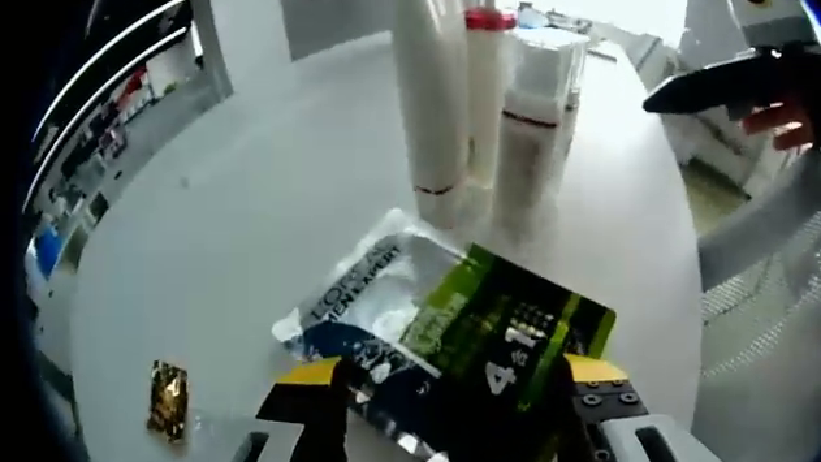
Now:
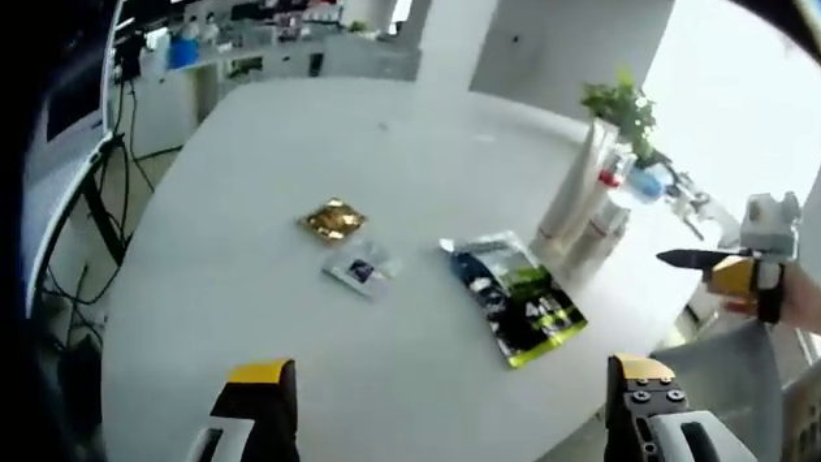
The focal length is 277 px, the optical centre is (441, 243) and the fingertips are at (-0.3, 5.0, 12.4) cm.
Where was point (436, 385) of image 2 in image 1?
out of view
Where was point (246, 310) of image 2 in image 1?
out of view
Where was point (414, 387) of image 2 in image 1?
out of view
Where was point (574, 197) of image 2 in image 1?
[440, 83]
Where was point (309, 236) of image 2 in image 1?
[163, 446]
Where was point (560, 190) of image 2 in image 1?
[405, 95]
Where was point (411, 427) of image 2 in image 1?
out of view
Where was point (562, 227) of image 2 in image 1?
[457, 155]
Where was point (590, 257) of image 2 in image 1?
[544, 180]
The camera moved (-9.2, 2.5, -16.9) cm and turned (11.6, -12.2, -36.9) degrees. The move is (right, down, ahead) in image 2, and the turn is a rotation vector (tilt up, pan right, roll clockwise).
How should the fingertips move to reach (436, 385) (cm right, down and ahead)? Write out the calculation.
Match in image 1: out of view, so can't triangulate
Depth by eye ≈ 19.2 cm
Right of the camera ≈ -0.4 cm
Down from the camera ≈ 10.9 cm
From the fingertips = (right, down, depth) − fingertips = (-0.4, 10.9, 19.2) − (-0.3, 5.0, 12.4) = (-0.1, 5.9, 6.8) cm
Between the fingers? no
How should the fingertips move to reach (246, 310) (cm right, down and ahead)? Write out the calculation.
Match in image 1: out of view, so can't triangulate
Depth by eye ≈ 18.9 cm
Right of the camera ≈ -16.8 cm
Down from the camera ≈ 5.7 cm
From the fingertips = (right, down, depth) − fingertips = (-16.8, 5.7, 18.9) − (-0.3, 5.0, 12.4) = (-16.5, 0.7, 6.5) cm
Between the fingers? no
